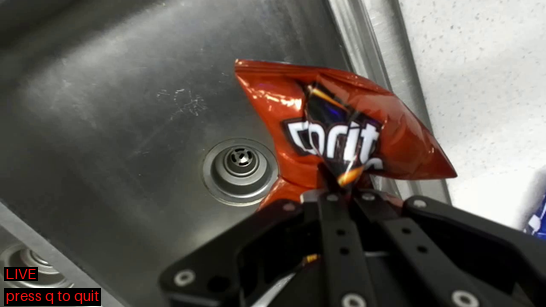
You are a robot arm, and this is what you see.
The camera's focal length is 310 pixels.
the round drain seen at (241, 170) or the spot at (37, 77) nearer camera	The spot at (37, 77).
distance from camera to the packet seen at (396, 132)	13.7 cm.
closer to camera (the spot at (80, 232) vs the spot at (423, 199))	The spot at (423, 199).
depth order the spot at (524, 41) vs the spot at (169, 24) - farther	The spot at (169, 24).
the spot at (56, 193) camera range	38.4 cm.
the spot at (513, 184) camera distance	35.6 cm.
